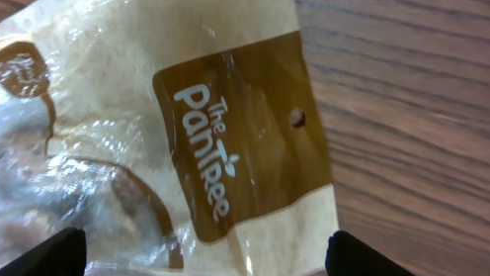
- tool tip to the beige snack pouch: 7 cm
